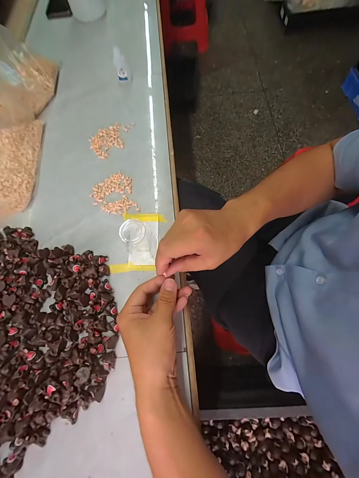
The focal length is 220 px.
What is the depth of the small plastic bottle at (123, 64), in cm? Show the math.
Opposite edges: (115, 46), (126, 81)
Actual size: about 8.4 cm
Size in pixels = sqrt((126 - 115)^2 + (81 - 46)^2) = 37 px
Depth = focal length * actual size / size in pixels = 220 * 8.4 / 37 = 49.9 cm
